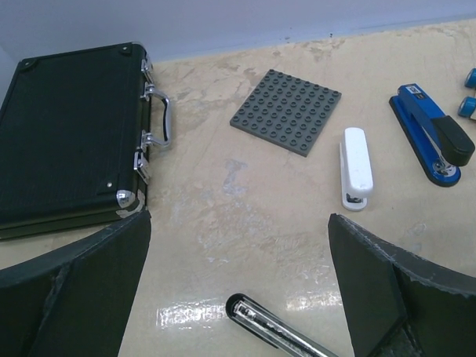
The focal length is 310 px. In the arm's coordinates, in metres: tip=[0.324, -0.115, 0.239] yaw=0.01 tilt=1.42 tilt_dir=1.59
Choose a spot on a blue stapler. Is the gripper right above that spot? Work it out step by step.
Blue stapler: pixel (443, 148)
Going straight down, the gripper lands at: (266, 303)
Error right in the image ≈ 0.221 m
Error up in the image ≈ 0.160 m
Image right, in the arm's axes = (cos(yaw), sin(yaw)) = (cos(0.01), sin(0.01)) = (1.000, 0.010)
Image up, in the arm's axes = (-sin(yaw), cos(yaw)) = (-0.010, 1.000)
Move = error right × image right + error up × image up = 0.221 × (1.000, 0.010) + 0.160 × (-0.010, 1.000) = (0.219, 0.162) m
Goal = tip + move = (0.324, -0.115) + (0.219, 0.162) = (0.543, 0.047) m
Length of the move = √(0.219² + 0.162²) = 0.272 m
Lined up (within 0.02 m)? 0.272 ≥ 0.02, so no
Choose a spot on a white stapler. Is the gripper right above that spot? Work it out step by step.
White stapler: pixel (354, 156)
Going straight down, the gripper lands at: (266, 303)
Error right in the image ≈ 0.114 m
Error up in the image ≈ 0.155 m
Image right, in the arm's axes = (cos(yaw), sin(yaw)) = (cos(0.01), sin(0.01)) = (1.000, 0.010)
Image up, in the arm's axes = (-sin(yaw), cos(yaw)) = (-0.010, 1.000)
Move = error right × image right + error up × image up = 0.114 × (1.000, 0.010) + 0.155 × (-0.010, 1.000) = (0.112, 0.156) m
Goal = tip + move = (0.324, -0.115) + (0.112, 0.156) = (0.436, 0.041) m
Length of the move = √(0.112² + 0.156²) = 0.192 m
Lined up (within 0.02 m)? 0.192 ≥ 0.02, so no
